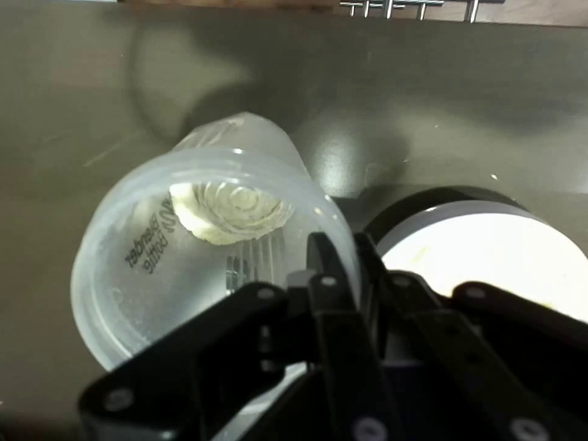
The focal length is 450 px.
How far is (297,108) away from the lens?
0.34 metres

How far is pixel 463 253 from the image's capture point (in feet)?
1.03

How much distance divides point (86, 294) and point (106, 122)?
0.24m

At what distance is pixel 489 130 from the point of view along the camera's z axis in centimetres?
34.7

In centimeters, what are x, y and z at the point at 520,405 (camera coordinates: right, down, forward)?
(3.7, 3.0, 7.7)

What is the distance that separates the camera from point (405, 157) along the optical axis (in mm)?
358

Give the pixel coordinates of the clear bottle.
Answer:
(197,270)

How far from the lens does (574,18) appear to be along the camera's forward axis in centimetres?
40.8

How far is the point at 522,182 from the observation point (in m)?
0.36

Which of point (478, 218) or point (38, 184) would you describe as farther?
point (38, 184)

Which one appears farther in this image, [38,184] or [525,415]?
[38,184]

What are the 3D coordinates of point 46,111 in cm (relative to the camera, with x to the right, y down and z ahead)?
(-20.3, -8.9, 35.5)

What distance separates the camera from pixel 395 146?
1.165 feet

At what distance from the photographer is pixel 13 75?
0.34 meters

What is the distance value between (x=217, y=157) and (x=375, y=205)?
0.814ft

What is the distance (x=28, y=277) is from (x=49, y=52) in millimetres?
219

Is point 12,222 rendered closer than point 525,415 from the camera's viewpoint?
No

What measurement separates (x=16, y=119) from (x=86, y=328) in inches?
11.23
